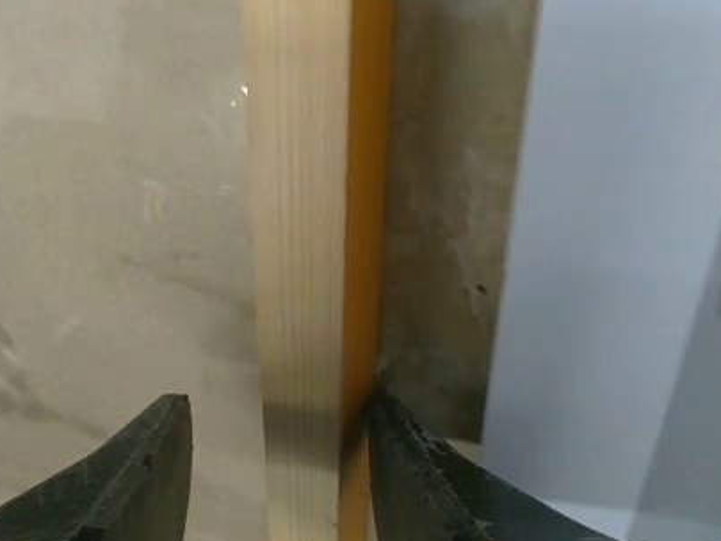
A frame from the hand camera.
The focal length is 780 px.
Say which is more distant from the camera: pixel [139, 191] or pixel [125, 531]. Format: JSON
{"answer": "pixel [139, 191]"}

Roughly how far is pixel [323, 57] from pixel [273, 426] in the actual scene, in cm? Round it. Format: JSON
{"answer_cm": 7}

Please report the distance between the lens and pixel [323, 57]. (in cm) Round it. Format: JSON
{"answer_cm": 10}

Range to pixel [704, 429], in cm? Round it. Format: JSON
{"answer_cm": 13}

In this image, is pixel [273, 426] over 10cm away from the camera? Format: JSON
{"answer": true}

Depth comparison between pixel [609, 330] and pixel [64, 189]: which is farther? Format: JSON
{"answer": "pixel [64, 189]"}

